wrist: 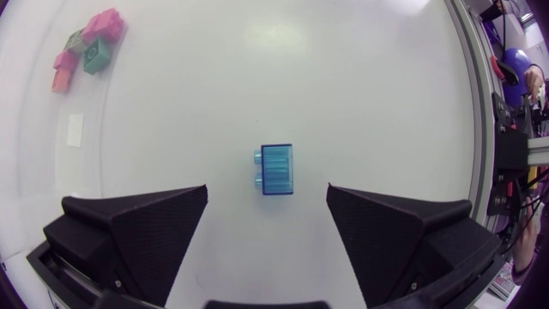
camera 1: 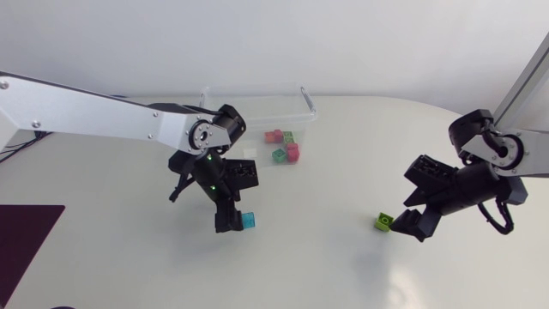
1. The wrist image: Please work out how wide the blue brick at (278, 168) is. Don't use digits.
two centimetres
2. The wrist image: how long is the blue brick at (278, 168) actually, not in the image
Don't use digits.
three centimetres
